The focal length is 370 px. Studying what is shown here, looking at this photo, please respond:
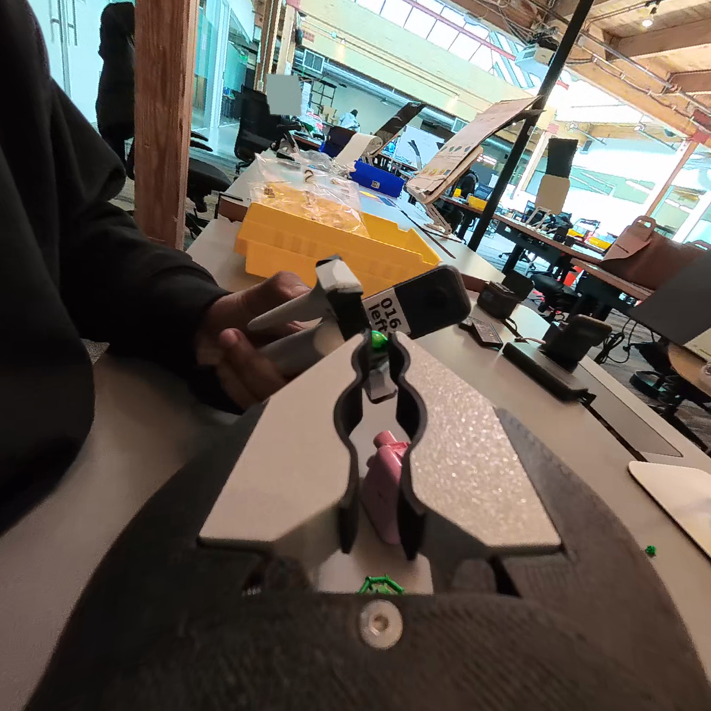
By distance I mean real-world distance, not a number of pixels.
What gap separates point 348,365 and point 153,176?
1.983 meters

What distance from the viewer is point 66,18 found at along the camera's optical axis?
12.220ft

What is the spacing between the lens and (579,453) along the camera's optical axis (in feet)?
1.326

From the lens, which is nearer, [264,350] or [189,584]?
[189,584]

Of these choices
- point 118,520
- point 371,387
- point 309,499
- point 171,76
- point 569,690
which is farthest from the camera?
point 171,76

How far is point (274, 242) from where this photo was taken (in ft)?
1.745

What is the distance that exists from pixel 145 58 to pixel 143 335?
1.742 meters

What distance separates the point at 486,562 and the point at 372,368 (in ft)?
0.356

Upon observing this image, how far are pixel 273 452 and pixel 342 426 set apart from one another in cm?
1.8

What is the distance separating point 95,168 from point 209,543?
372 mm

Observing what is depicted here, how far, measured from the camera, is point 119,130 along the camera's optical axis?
1.887m

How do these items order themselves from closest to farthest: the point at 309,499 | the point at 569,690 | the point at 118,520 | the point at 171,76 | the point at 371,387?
the point at 569,690 → the point at 309,499 → the point at 371,387 → the point at 118,520 → the point at 171,76

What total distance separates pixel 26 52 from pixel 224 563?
11.84 inches

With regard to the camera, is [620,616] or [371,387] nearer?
[620,616]

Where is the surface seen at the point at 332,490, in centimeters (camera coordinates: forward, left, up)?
(7.2, 0.4, -2.7)

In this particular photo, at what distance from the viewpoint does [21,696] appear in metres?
0.145

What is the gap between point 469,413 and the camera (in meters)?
0.090

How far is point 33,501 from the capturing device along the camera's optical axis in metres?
0.203

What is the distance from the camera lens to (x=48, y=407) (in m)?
0.217

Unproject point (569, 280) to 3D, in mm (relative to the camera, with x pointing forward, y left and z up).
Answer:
(3687, -2208, 765)

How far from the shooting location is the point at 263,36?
4.938 metres

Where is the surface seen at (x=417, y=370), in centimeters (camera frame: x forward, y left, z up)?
(10.7, -1.9, -0.5)

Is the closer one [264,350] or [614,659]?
[614,659]
